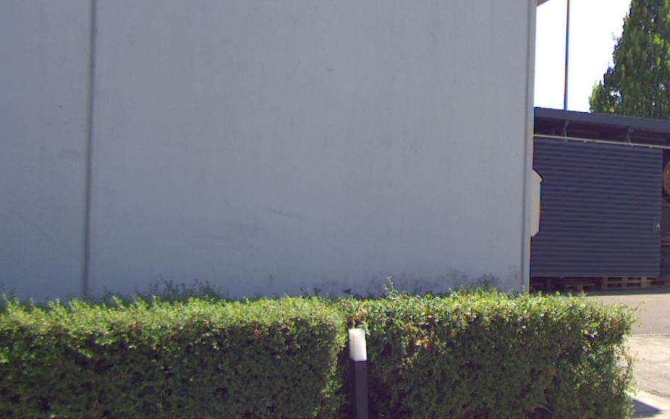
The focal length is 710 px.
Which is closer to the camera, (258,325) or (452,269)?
(258,325)

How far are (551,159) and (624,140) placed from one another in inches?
74.5

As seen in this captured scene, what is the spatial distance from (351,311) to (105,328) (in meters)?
1.26

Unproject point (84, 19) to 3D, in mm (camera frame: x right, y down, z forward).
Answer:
(-1481, -1085, 4506)

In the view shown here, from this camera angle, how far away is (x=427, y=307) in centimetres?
400

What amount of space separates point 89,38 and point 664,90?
19545 millimetres

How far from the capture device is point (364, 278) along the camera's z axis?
4.93 m

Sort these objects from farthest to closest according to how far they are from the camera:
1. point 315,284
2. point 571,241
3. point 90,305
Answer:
point 571,241 > point 315,284 > point 90,305

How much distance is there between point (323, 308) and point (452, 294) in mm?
1014

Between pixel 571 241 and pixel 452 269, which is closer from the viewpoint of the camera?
pixel 452 269

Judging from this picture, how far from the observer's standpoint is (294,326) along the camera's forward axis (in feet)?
11.9

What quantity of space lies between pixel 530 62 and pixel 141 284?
3290 millimetres

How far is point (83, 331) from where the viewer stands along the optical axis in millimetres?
3325

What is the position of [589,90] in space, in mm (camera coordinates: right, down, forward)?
(8108, -3647, 22046)

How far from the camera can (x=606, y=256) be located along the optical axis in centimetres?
1472

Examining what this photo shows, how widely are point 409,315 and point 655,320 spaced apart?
6.93 metres

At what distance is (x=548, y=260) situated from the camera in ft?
46.8

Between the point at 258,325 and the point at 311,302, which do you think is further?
the point at 311,302

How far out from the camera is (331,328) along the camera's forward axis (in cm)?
363

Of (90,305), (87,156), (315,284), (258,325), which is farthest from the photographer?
(315,284)

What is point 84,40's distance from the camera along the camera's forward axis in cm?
449

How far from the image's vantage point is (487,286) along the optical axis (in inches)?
199

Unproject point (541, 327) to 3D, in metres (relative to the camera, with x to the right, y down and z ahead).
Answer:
(1.18, 0.65, 3.95)
